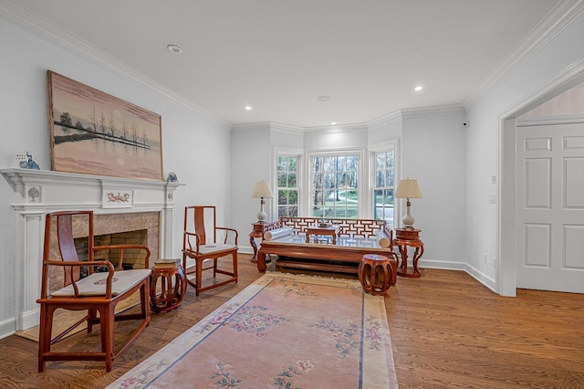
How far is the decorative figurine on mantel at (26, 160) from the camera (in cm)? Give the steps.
Edges: (15, 162), (37, 163)
Actual size: about 18.4 cm
Size in the image = sqrt((37 - 15)^2 + (163 - 162)^2) = 22 px
Focal length: about 250 px
Depth = focal length * actual size / size in the image = 250 * 18.4 / 22 = 209.1 cm
